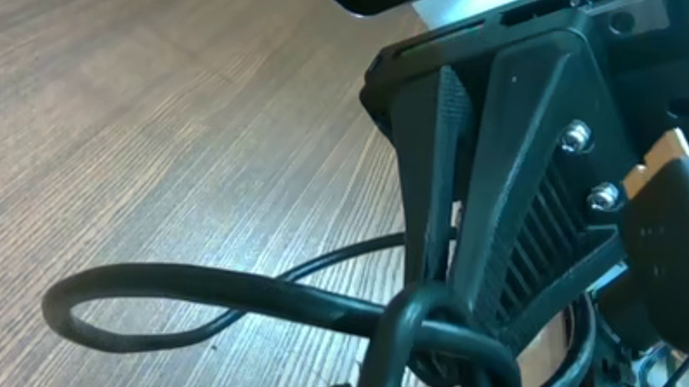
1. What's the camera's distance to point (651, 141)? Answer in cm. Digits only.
15.0
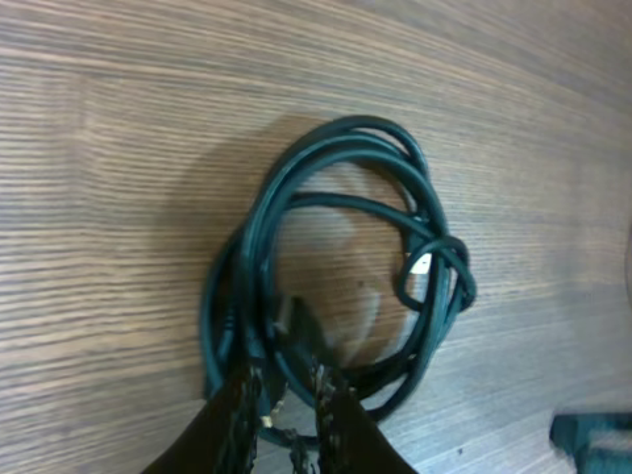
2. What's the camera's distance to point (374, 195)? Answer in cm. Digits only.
21.1
